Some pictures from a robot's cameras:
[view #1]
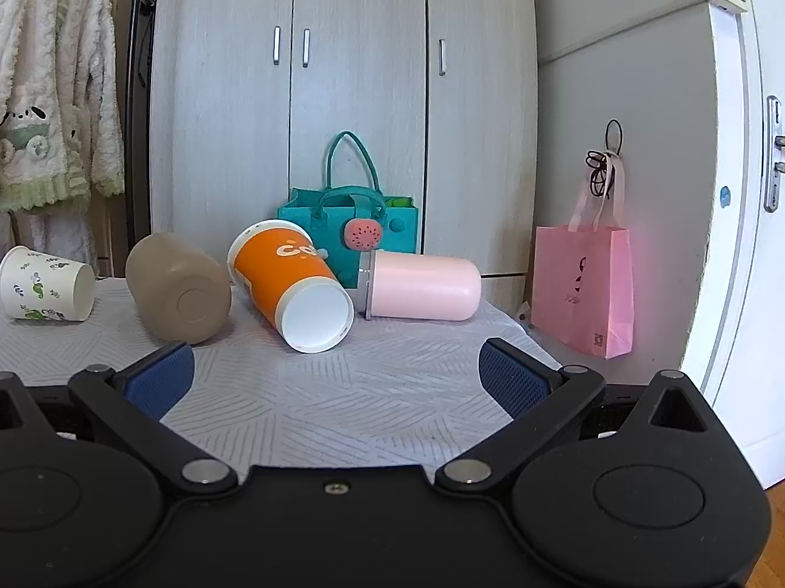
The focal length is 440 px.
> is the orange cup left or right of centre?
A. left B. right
A. left
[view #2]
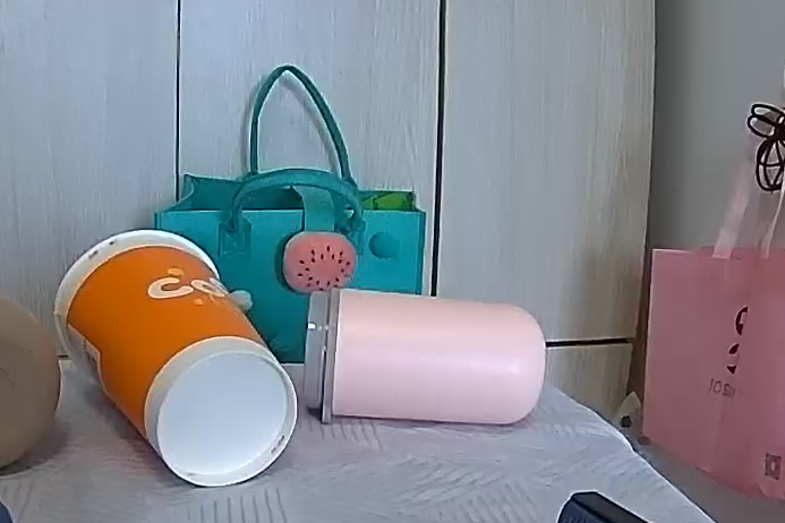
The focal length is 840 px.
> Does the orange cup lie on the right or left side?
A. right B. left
B. left
